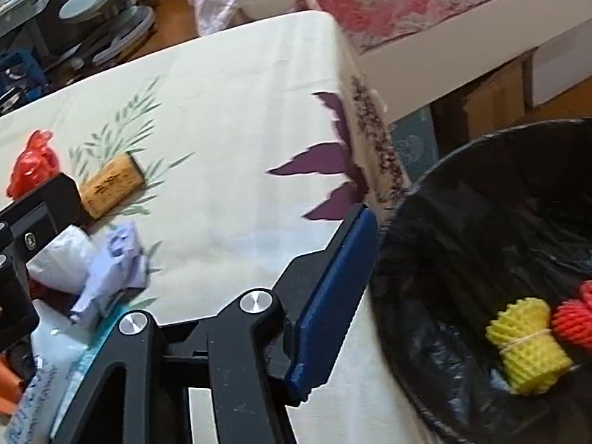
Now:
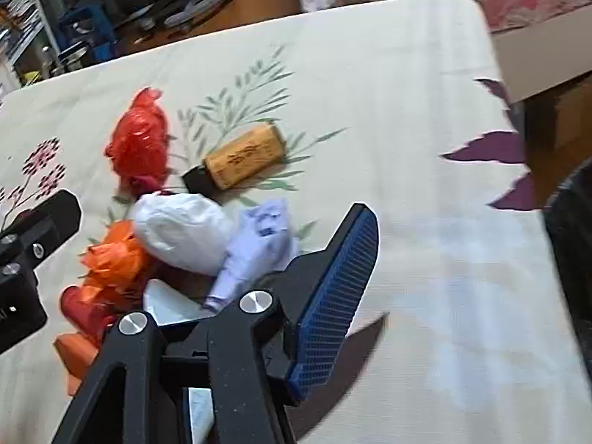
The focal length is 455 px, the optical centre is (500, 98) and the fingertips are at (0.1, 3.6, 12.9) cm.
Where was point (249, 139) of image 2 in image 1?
[111, 170]
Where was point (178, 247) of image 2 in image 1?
[46, 269]
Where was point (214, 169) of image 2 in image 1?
[84, 200]
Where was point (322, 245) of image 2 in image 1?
[164, 262]
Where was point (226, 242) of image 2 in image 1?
[86, 263]
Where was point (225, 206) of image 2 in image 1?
[94, 232]
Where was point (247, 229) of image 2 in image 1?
[102, 251]
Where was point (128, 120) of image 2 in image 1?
[21, 161]
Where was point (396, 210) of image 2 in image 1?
[223, 226]
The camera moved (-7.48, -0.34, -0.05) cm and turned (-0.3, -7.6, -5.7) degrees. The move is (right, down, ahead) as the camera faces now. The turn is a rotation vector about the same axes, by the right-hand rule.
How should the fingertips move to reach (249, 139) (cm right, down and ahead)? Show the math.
Same point in image 1: (111, 170)
Lens distortion: too large to triangulate
Depth ≈ 24.2 cm
Right of the camera ≈ -15.1 cm
Down from the camera ≈ 2.5 cm
From the fingertips = (right, down, depth) - fingertips = (-15.1, 2.5, 24.2) - (0.1, 3.6, 12.9) = (-15.2, -1.1, 11.3) cm
Between the fingers? no
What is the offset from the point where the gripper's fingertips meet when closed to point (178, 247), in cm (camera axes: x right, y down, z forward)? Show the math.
Same point in image 1: (46, 269)
Lens distortion: too large to triangulate
Depth ≈ 15.7 cm
Right of the camera ≈ -14.4 cm
Down from the camera ≈ 6.6 cm
From the fingertips = (right, down, depth) - fingertips = (-14.4, 6.6, 15.7) - (0.1, 3.6, 12.9) = (-14.5, 3.0, 2.8) cm
Between the fingers? no
